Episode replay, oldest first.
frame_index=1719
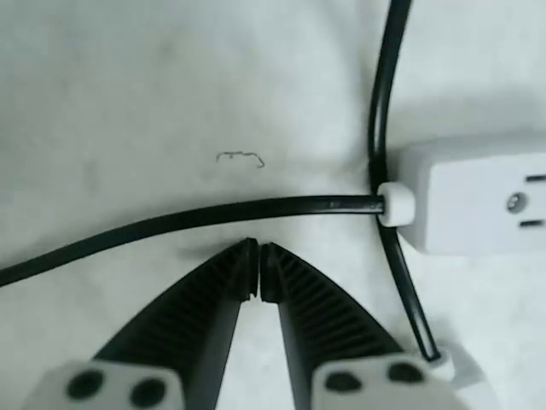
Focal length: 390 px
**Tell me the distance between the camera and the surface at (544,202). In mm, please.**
102

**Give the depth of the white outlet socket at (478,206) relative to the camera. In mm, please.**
100

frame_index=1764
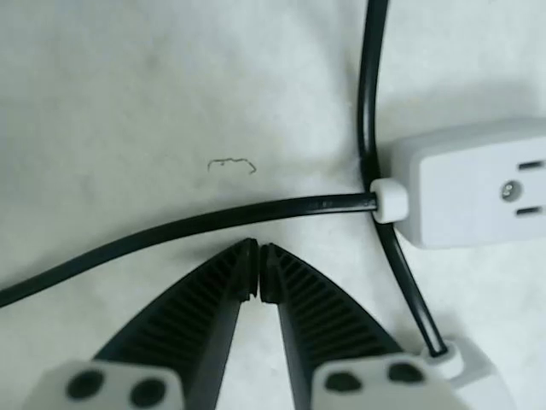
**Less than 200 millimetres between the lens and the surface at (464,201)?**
Yep

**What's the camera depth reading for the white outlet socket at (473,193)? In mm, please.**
99

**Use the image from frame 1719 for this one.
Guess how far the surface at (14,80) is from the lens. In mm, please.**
103

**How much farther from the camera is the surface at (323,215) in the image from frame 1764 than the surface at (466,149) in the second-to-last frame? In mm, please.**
22

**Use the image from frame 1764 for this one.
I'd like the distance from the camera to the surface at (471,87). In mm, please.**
112

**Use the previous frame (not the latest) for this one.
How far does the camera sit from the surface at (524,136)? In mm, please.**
105

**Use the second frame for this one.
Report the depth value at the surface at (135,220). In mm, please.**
117

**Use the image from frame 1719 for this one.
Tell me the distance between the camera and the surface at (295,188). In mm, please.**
117

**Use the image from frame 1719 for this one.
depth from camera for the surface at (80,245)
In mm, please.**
112

